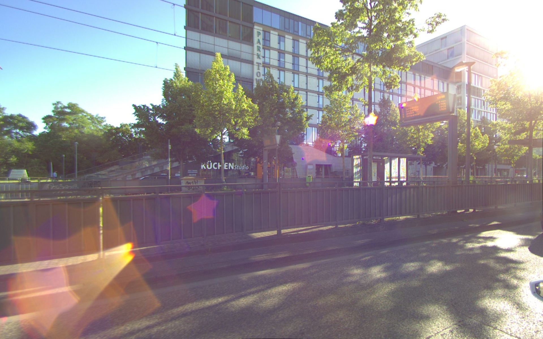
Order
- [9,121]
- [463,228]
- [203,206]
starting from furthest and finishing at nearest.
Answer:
[9,121], [463,228], [203,206]

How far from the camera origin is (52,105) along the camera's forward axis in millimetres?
58043

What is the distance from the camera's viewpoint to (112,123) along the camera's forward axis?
6101 centimetres

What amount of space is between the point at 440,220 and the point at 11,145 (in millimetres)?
66297

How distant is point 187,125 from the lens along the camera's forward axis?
24.2m

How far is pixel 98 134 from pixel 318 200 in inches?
2613

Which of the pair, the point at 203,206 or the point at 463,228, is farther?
the point at 463,228

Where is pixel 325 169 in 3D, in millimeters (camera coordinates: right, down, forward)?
(10480, -364, 56600)

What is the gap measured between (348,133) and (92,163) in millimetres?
61400

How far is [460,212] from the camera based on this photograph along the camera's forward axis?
805 centimetres

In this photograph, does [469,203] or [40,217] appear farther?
[469,203]

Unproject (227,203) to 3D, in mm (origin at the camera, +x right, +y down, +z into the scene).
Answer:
(-778, 511, 4679)

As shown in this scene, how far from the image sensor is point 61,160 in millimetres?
56958

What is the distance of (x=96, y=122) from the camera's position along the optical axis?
65927mm

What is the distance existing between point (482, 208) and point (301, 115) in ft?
72.9

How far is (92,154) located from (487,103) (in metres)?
63.3

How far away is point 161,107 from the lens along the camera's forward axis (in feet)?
87.6

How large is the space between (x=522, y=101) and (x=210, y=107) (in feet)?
48.4

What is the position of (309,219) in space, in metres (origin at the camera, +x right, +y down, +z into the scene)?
(0.73, 0.92, 5.58)

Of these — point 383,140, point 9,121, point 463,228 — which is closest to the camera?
point 463,228

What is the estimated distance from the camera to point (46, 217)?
3.50 meters

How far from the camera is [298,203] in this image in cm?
546

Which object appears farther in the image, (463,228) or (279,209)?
(463,228)
